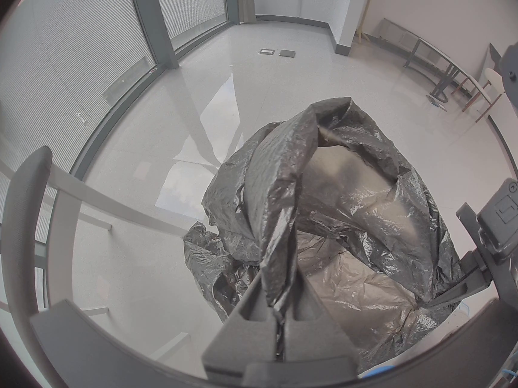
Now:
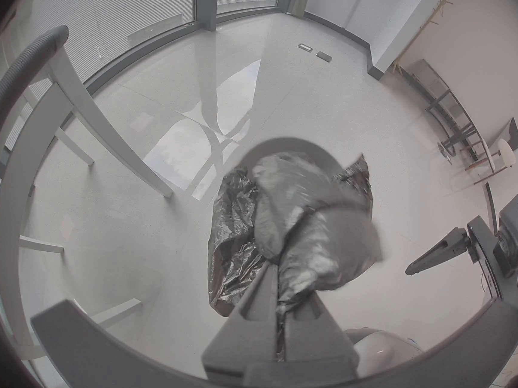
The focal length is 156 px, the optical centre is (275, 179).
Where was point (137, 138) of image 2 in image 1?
[143, 190]
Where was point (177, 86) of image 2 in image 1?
[162, 131]
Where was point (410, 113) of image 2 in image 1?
[390, 75]
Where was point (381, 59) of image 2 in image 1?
[343, 34]
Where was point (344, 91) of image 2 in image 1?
[317, 79]
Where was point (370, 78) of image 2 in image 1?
[339, 57]
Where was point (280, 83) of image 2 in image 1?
[254, 95]
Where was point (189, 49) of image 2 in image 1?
[162, 92]
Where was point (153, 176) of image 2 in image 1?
[167, 221]
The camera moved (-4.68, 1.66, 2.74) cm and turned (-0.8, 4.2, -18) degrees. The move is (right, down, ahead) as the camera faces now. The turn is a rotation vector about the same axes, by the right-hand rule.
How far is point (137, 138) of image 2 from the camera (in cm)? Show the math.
Match in image 1: (143, 190)
Lens distortion: too large to triangulate
Estimated depth ≈ 44.7 cm
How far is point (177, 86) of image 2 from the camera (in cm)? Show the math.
Match in image 1: (162, 131)
Lens distortion: too large to triangulate
Estimated depth ≈ 57.5 cm
